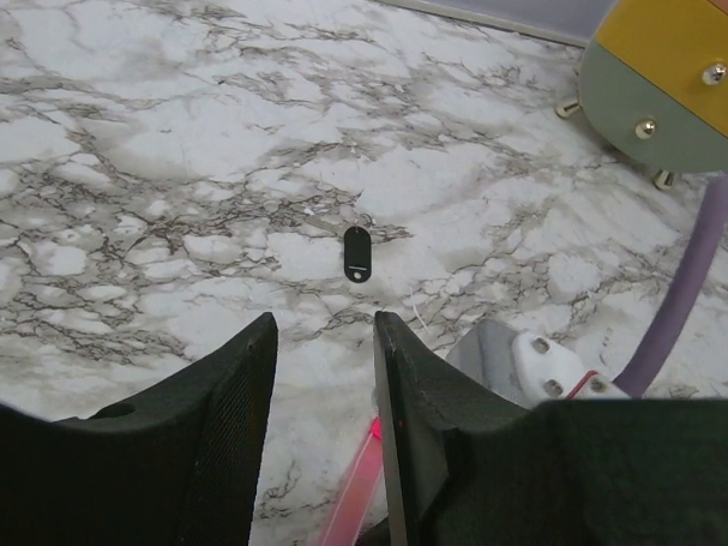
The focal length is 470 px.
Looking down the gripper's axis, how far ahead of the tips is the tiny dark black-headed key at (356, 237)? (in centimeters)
18
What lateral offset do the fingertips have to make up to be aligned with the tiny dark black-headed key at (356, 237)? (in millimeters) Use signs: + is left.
-15
